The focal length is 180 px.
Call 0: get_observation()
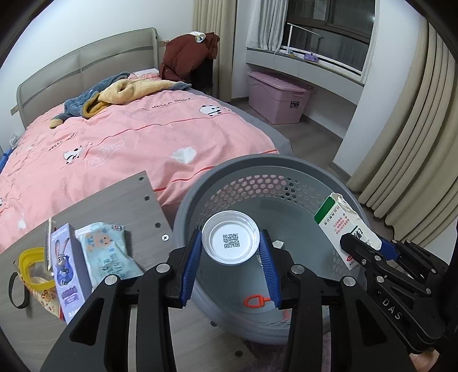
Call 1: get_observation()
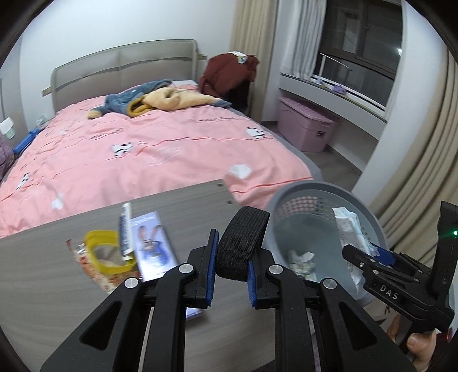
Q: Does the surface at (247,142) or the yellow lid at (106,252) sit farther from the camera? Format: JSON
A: {"answer": "surface at (247,142)"}
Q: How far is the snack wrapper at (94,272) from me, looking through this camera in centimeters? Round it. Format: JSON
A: {"answer_cm": 15}
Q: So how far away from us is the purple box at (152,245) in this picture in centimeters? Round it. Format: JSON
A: {"answer_cm": 20}
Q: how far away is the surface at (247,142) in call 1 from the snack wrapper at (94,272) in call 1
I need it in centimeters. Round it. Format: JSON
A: {"answer_cm": 60}
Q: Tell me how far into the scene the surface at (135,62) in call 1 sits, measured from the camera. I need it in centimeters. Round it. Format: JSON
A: {"answer_cm": 135}
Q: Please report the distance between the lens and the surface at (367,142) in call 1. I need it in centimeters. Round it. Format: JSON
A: {"answer_cm": 145}
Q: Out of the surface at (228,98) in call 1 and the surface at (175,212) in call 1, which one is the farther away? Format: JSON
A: {"answer": "surface at (228,98) in call 1"}
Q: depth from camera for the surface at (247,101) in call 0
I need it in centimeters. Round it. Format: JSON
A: {"answer_cm": 208}
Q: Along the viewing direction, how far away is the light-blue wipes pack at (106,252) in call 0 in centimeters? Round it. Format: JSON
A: {"answer_cm": 15}
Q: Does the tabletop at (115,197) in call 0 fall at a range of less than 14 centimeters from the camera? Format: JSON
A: {"answer": false}
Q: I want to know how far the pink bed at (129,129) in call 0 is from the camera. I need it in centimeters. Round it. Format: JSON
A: {"answer_cm": 44}
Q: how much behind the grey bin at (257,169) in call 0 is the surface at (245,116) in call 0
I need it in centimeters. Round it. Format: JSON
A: {"answer_cm": 44}
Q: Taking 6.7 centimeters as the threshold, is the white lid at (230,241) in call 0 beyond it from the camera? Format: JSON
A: {"answer": true}
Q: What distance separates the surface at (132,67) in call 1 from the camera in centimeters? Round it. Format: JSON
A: {"answer_cm": 137}
